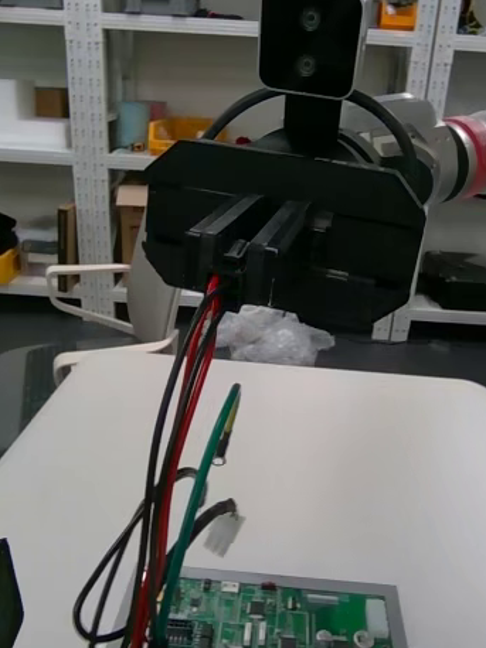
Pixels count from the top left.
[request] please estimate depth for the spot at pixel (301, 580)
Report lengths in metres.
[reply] 0.413 m
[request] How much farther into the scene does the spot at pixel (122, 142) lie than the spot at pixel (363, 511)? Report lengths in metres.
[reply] 1.897 m
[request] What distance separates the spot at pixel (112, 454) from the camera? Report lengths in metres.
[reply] 0.760 m
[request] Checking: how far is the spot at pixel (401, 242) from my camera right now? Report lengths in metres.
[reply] 0.217 m
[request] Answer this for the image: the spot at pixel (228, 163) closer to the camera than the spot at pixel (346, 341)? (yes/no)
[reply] yes
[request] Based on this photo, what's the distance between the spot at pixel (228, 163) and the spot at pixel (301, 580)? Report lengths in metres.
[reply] 0.320 m
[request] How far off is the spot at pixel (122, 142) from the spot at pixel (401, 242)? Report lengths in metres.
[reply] 2.563 m
